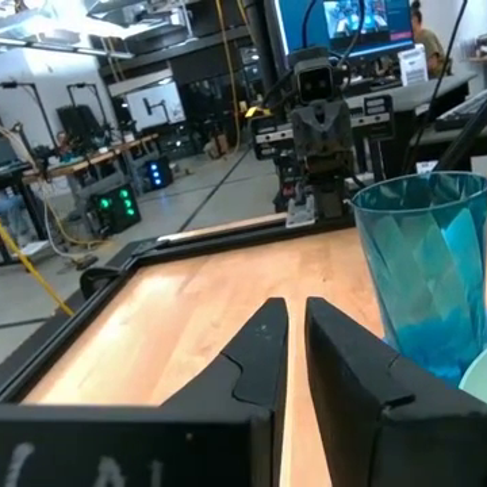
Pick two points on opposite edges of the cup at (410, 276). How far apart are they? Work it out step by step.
Actual size ~ 7.4 cm
Edge pixels: (371, 275), (484, 280)
Apparent size = sqrt((484 - 371)**2 + (280 - 275)**2) = 113 px
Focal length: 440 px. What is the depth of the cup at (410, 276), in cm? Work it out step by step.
Distance from the camera = focal length * actual size / apparent size = 440 * 7.4 / 113 = 28.8 cm
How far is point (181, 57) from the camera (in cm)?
551.6
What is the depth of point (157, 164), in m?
5.936
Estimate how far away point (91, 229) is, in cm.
505.8
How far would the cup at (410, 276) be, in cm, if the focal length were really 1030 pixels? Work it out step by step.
Distance from the camera = focal length * actual size / apparent size = 1030 * 7.4 / 113 = 67.5 cm
